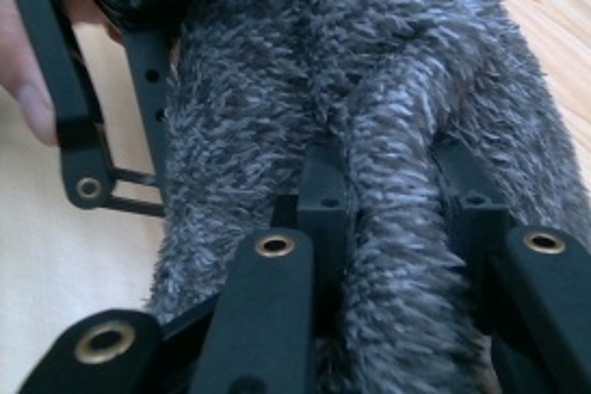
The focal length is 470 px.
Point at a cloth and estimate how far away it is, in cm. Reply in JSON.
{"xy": [373, 37], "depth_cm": 9.2}
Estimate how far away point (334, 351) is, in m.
0.077
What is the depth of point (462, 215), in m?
0.077
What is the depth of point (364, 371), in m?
0.072
